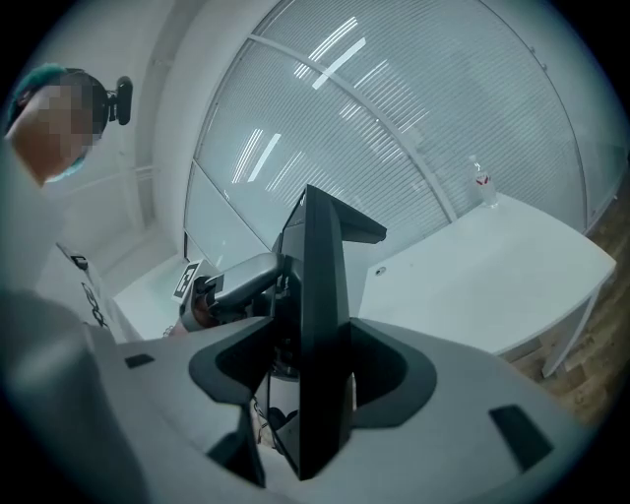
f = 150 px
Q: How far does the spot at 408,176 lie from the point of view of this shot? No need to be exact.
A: 0.61 m
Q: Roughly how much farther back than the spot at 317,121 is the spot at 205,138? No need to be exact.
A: 0.27 m
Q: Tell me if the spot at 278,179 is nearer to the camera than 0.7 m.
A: No
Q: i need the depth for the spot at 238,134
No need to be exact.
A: 0.80 m
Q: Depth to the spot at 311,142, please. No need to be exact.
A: 0.69 m
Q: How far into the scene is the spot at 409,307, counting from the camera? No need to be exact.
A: 0.44 m
